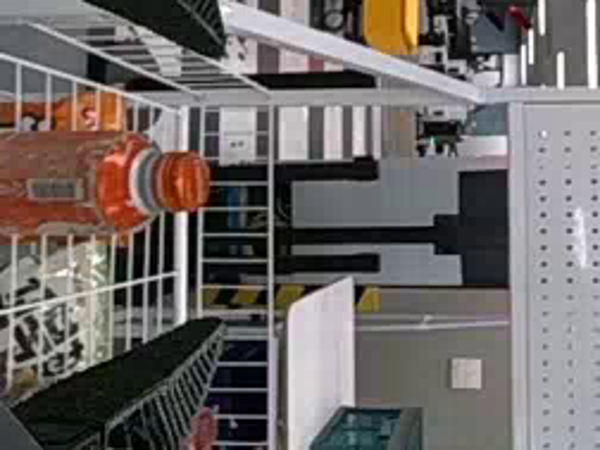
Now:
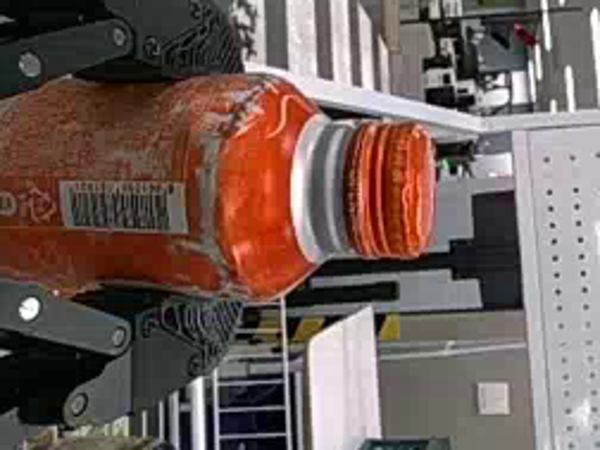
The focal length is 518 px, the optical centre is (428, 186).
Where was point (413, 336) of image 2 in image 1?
[391, 309]
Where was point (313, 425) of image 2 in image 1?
[288, 389]
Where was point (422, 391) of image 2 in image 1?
[397, 363]
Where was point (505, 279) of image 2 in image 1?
[486, 257]
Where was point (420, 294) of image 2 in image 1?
[401, 267]
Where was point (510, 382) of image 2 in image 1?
[484, 358]
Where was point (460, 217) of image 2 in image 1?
[445, 193]
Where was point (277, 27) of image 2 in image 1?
out of view
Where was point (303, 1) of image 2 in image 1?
out of view
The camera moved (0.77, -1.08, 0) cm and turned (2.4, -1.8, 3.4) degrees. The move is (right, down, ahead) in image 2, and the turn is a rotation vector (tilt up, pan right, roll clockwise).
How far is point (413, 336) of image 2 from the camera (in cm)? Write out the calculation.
In image 1: (391, 309)
Lens distortion: small
Corrected for the turn = (391, 309) rotated by (-2.4, 1.8, -3.4) degrees = (415, 333)
Shift in y = 333 - 336 = -3 px, too small to triangulate
Depth ≈ 217.8 cm
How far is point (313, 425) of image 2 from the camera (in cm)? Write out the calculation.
In image 1: (288, 389)
Lens distortion: small
Corrected for the turn = (288, 389) rotated by (-2.4, 1.8, -3.4) degrees = (316, 420)
Shift in y = 420 - 425 = -5 px, too small to triangulate
Depth ≈ 114.6 cm
